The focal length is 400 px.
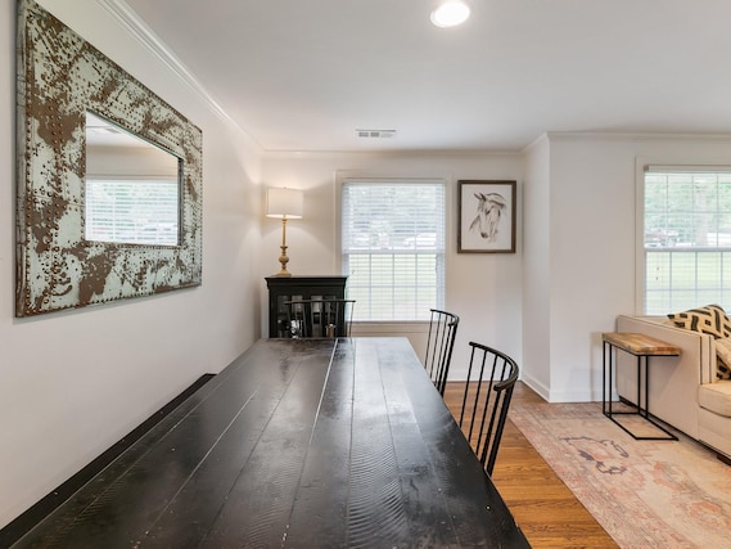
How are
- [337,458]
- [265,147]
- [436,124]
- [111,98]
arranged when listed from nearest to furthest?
1. [337,458]
2. [111,98]
3. [436,124]
4. [265,147]

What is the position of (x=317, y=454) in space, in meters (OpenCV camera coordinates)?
(-0.13, 0.49, 1.09)

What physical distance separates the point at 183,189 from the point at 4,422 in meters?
1.45

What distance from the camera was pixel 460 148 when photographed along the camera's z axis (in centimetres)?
405

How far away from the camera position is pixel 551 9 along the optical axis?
5.86 feet

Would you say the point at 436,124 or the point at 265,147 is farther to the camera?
the point at 265,147

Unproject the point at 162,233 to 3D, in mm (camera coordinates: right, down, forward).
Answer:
(-1064, -216, 2129)

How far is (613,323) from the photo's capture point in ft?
11.8

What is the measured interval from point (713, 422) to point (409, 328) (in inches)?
96.5

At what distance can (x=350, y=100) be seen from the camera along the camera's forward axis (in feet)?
9.32

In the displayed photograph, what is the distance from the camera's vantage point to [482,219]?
13.6 feet

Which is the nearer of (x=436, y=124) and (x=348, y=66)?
(x=348, y=66)

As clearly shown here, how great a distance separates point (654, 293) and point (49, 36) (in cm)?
447

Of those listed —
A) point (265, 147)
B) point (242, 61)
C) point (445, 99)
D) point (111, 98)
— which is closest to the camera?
point (111, 98)

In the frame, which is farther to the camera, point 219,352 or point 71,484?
point 219,352

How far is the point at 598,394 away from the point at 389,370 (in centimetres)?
272

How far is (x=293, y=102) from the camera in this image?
2877 millimetres

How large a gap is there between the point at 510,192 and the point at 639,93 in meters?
1.55

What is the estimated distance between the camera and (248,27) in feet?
6.43

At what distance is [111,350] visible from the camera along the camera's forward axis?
1.75 meters

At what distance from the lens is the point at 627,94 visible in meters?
2.71

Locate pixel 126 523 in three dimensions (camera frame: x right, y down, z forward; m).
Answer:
(-0.47, 0.49, 0.80)

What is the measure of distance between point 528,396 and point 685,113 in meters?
2.66
